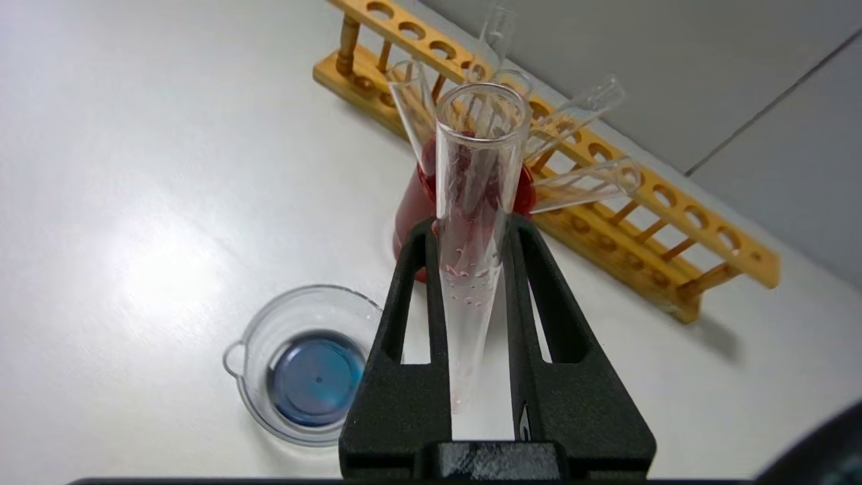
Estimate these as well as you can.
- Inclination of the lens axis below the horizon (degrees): 52
